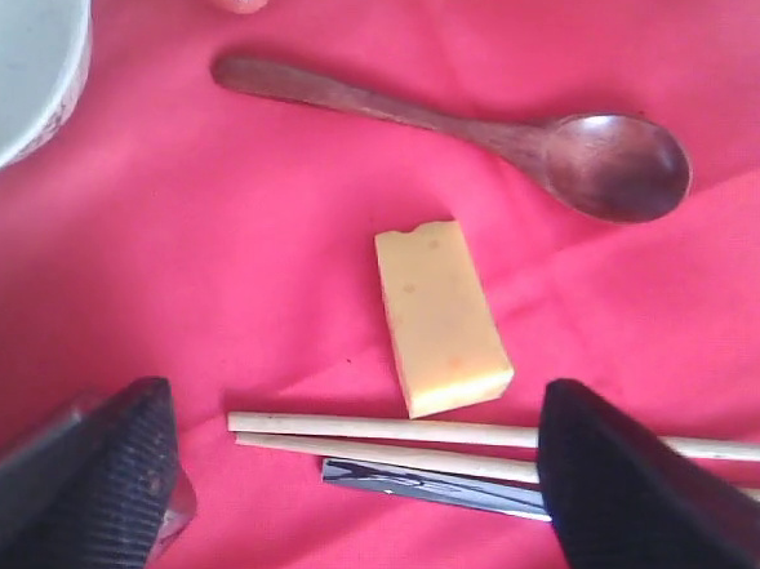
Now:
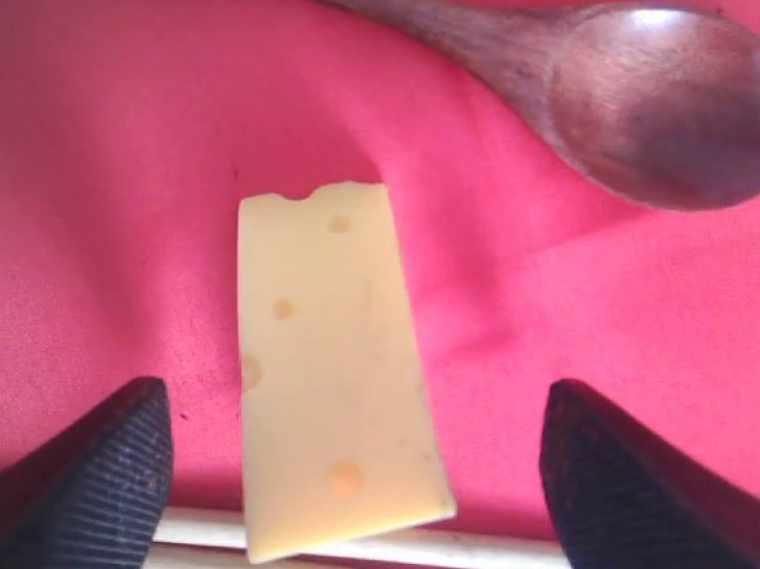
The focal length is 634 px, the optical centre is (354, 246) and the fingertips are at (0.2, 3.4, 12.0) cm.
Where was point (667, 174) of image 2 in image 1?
[620, 205]
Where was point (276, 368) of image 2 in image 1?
[410, 316]
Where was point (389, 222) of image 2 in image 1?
[462, 241]
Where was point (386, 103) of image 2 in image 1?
[454, 177]
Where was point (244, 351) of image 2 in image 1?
[390, 310]
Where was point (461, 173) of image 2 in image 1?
[500, 212]
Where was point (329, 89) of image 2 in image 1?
[421, 172]
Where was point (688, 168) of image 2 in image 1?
[630, 200]
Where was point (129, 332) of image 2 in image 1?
[316, 312]
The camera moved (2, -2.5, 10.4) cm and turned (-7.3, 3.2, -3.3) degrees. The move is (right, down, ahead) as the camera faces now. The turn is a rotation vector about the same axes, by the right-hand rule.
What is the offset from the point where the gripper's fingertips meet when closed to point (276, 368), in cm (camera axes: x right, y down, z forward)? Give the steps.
In image 1: (410, 316)
Lens distortion: small
Corrected for the turn = (410, 316) rotated by (7.3, -3.2, 3.3) degrees = (372, 237)
Shift in y = 237 - 368 = -131 px
Pixels from centre = 237 - 246 = -9 px
Depth = (focal length * move down - pixels from centre * move ahead) / shift = (634 * (-2.5) - (-9) * 10.4) / (-131) = (-1585 - (-93.6)) / (-131) = -1491.4 / (-131) = 11.4 cm
Right of the camera = (x - centre x) * depth / focal length = (276 - 354) * 11.4 / 634 = -1.4 cm
Down from the camera = (y - centre y) * depth / focal length = (368 - 246) * 11.4 / 634 = 2.2 cm
From the fingertips = (right, down, depth) - fingertips = (-1.4, 2.2, 11.4) - (0.2, 3.4, 12.0) = (-1.6, -1.2, -0.6) cm
Between the fingers? maybe
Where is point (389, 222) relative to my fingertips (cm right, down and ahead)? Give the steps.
In image 1: (462, 241)
Lens distortion: small
Corrected for the turn = (462, 241) rotated by (7.3, -3.2, 3.3) degrees = (429, 165)
Shift in y = 165 - 222 = -57 px
Pixels from centre = 165 - 246 = -81 px
Depth = (focal length * move down - pixels from centre * move ahead) / shift = (634 * (-2.5) - (-81) * 10.4) / (-57) = (-1585 - (-842.4)) / (-57) = -742.6 / (-57) = 13.0 cm
Right of the camera = (x - centre x) * depth / focal length = (389 - 354) * 13.0 / 634 = 0.7 cm
Down from the camera = (y - centre y) * depth / focal length = (222 - 246) * 13.0 / 634 = -0.5 cm
From the fingertips = (right, down, depth) - fingertips = (0.7, -0.5, 13.0) - (0.2, 3.4, 12.0) = (0.5, -3.9, 1.0) cm
Between the fingers? no
